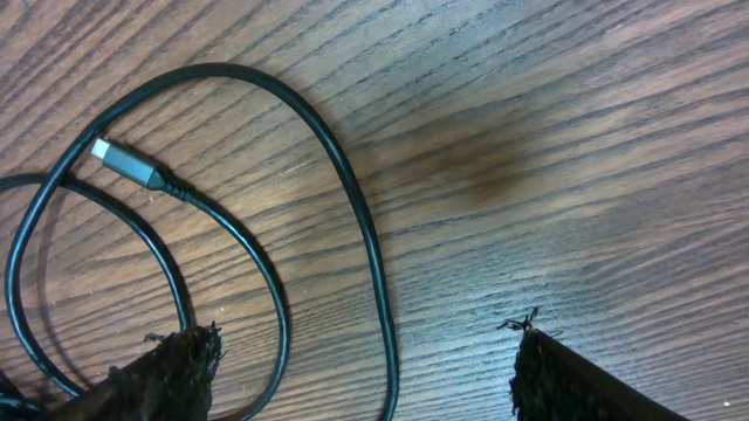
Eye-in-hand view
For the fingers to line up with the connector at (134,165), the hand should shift 3.8 inches left.
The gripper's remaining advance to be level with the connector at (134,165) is 2.8 inches.
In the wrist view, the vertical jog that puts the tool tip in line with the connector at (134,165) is 1.0 inches up.
